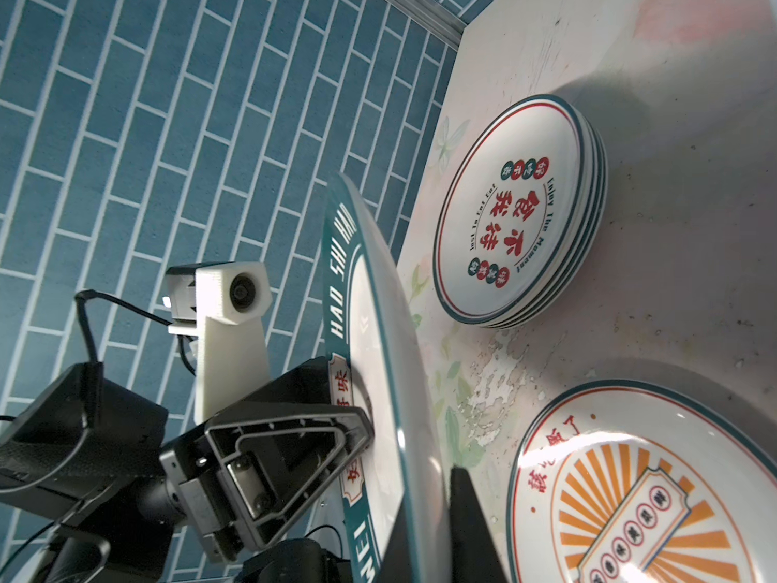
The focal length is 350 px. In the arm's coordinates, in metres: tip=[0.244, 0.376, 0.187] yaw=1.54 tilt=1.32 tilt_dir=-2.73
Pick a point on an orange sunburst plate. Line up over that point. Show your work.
Orange sunburst plate: pixel (682, 499)
Where the gripper would land: (723, 506)
Error right in the picture ≈ -0.018 m
Error up in the picture ≈ 0.004 m
Picture right, in the arm's axes = (cos(yaw), sin(yaw)) = (cos(1.54), sin(1.54)) = (0.031, 1.000)
Picture up, in the arm's axes = (-sin(yaw), cos(yaw)) = (-1.000, 0.031)
Move = error right × picture right + error up × picture up = -0.018 × (0.031, 1.000) + 0.004 × (-1.000, 0.031) = (-0.005, -0.018) m
New position = tip + move = (0.244, 0.376) + (-0.005, -0.018) = (0.239, 0.358) m
Length of the move = √((-0.005)² + (-0.018)²) = 0.019 m
Lined up before the move (within 0.02 m)? 0.019 < 0.02, so yes
